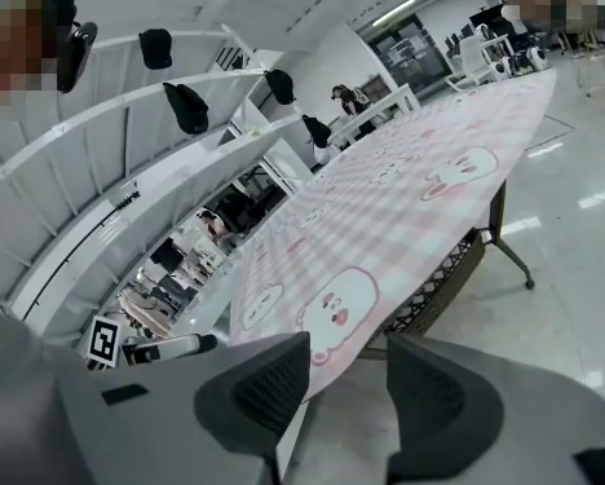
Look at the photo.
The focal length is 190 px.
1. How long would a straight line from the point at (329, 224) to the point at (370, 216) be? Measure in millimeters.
Looks like 96 millimetres.
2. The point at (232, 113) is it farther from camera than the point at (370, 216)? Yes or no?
yes
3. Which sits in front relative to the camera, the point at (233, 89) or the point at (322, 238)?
The point at (322, 238), I think.
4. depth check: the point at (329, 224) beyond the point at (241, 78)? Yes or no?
no
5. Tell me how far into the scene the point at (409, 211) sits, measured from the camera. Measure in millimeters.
165 millimetres or so.
